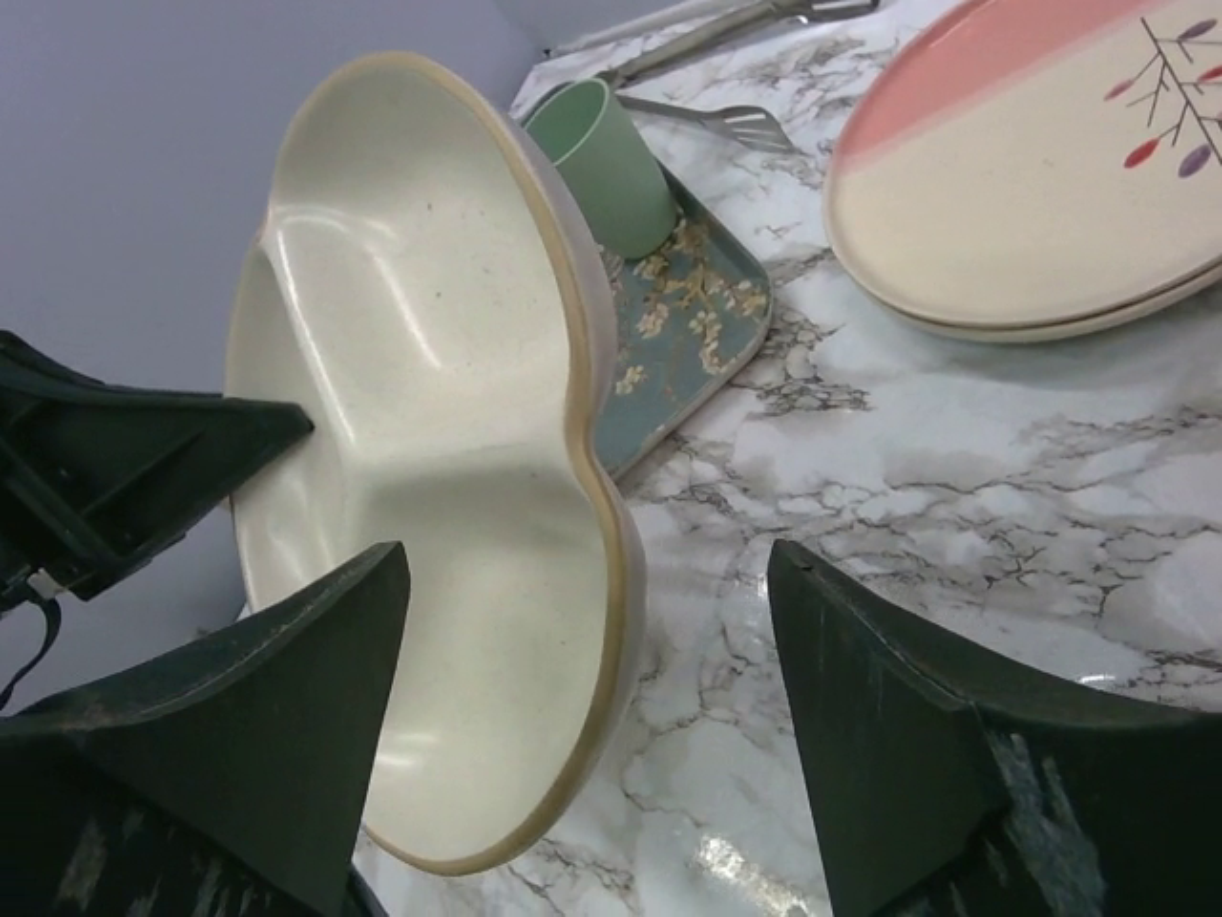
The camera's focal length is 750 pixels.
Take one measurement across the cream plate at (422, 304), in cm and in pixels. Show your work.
Real span ≈ 19.5 cm
Opposite edges: (381, 57), (478, 870)
Span in pixels = √((478 - 381)² + (870 - 57)²) = 819 px
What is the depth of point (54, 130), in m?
0.601
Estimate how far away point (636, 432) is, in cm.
47.4
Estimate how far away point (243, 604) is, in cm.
79.7
